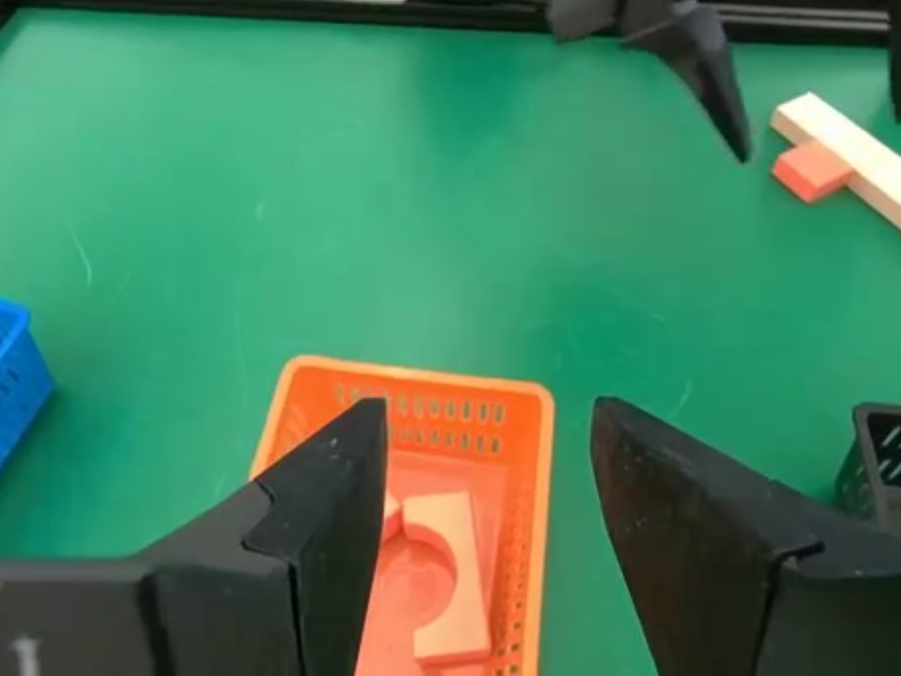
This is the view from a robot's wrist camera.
- Is the block located at (808, 171) less wide than 0.02 metres?
- no
- What 3D move in camera directions (left/right, up/down, forward/back) takes the bar located at (874, 166) to the position of the block located at (808, 171)? [meters]
- left by 0.037 metres / down by 0.003 metres / forward by 0.003 metres
